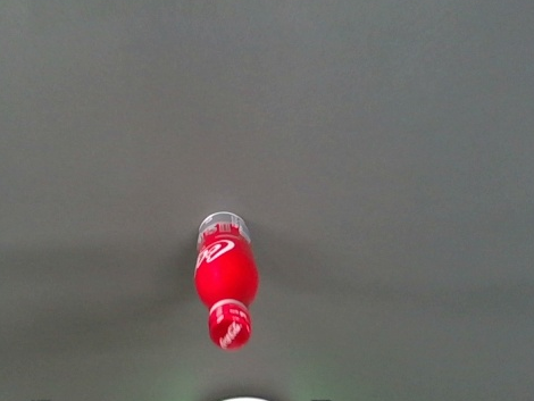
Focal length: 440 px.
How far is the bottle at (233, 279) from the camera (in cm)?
35.3
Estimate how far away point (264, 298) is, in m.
0.517
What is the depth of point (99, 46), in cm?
40.9
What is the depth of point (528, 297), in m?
0.507
